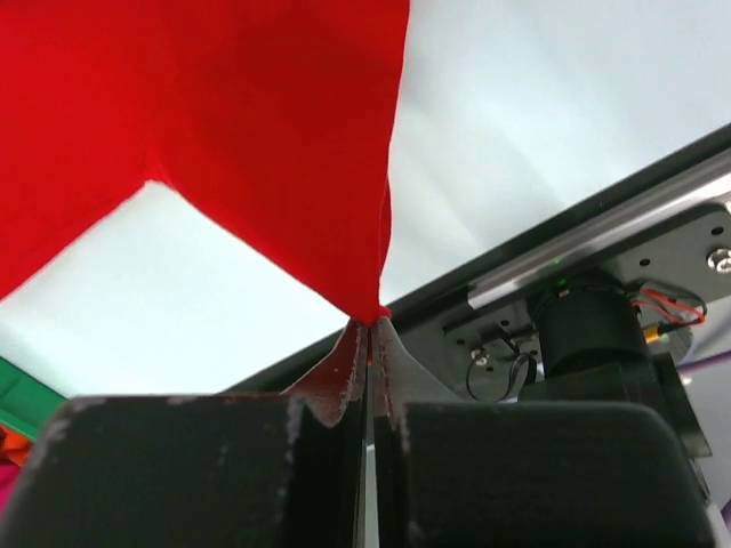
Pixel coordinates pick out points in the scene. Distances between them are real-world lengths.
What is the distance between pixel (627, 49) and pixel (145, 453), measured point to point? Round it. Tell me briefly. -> Going straight from pixel (627, 49) to pixel (145, 453) covers 0.28 meters.
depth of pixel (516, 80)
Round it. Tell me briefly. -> In camera coordinates, pixel (516, 80) has a depth of 0.25 meters.
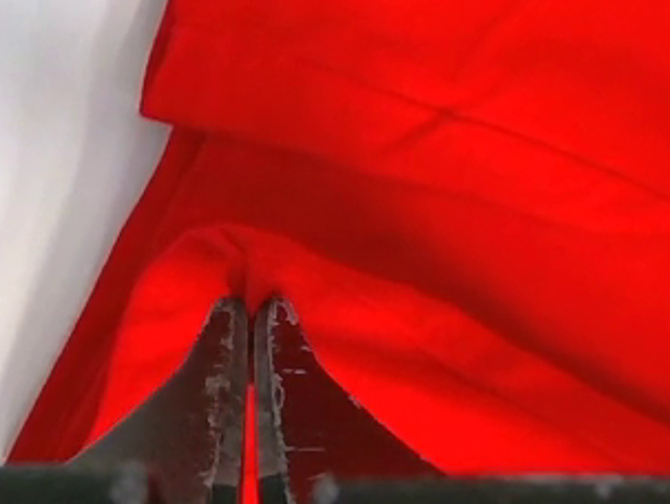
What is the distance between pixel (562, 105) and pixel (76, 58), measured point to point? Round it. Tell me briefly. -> Going straight from pixel (562, 105) to pixel (76, 58) covers 0.12 meters.
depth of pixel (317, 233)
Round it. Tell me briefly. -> In camera coordinates, pixel (317, 233) has a depth of 0.21 meters.
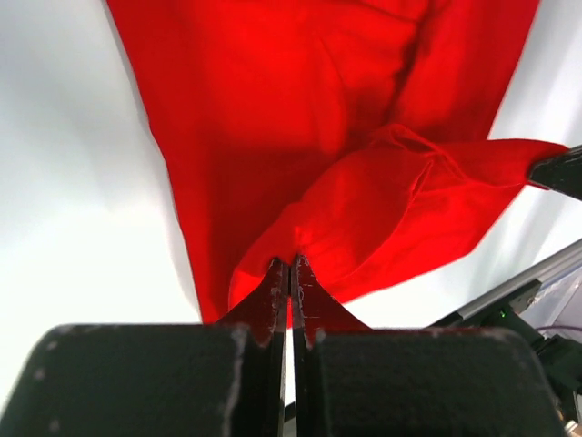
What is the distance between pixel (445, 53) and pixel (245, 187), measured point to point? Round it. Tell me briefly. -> Going straight from pixel (445, 53) to pixel (245, 187) covers 0.14 meters.
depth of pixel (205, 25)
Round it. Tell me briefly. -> In camera coordinates, pixel (205, 25) has a depth of 0.14 meters.
